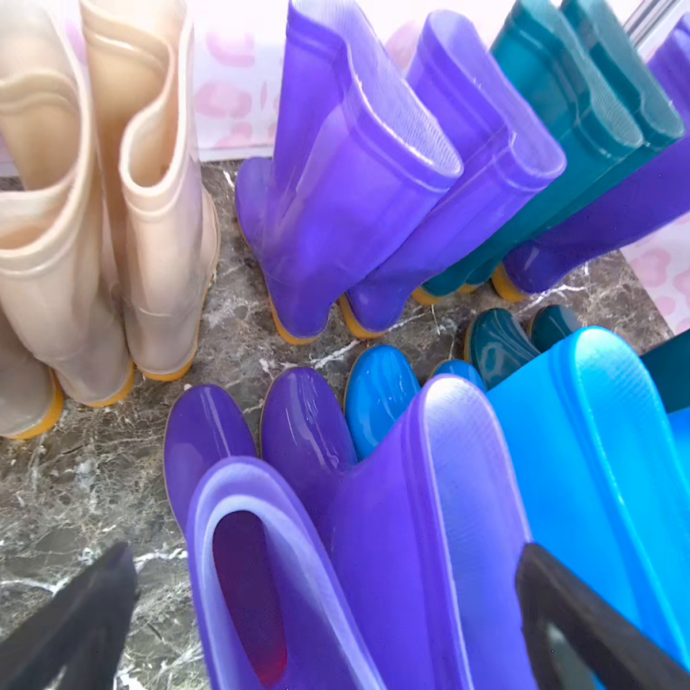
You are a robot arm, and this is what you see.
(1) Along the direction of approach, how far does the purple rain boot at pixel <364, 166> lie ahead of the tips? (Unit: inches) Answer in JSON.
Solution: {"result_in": 7.6}
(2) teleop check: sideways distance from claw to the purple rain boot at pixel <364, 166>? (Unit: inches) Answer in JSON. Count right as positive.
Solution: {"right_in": 1.0}
